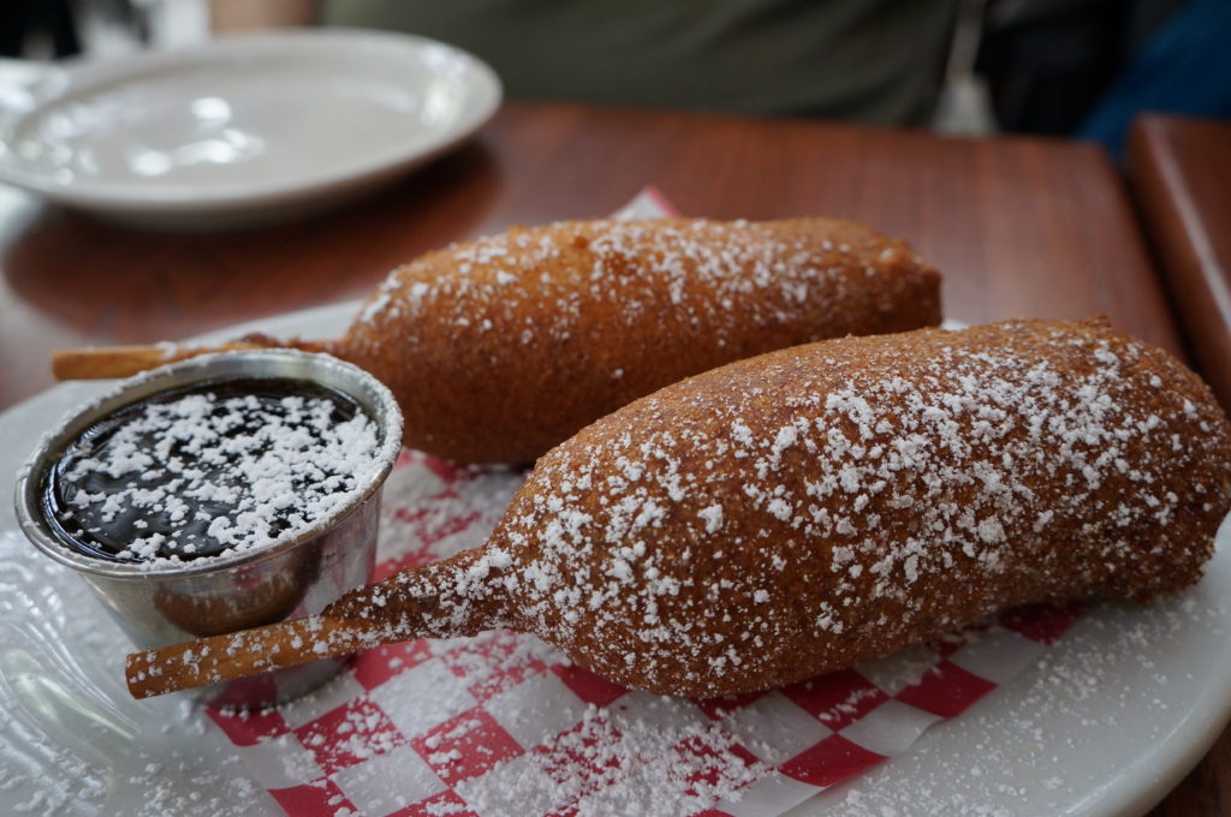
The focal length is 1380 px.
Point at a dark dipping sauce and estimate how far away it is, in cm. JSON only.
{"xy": [208, 469], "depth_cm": 21.3}
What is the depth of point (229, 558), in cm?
19.3
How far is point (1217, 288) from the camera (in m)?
0.295
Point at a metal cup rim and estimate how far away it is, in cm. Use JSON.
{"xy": [184, 377], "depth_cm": 23.3}
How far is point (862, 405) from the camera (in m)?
0.202
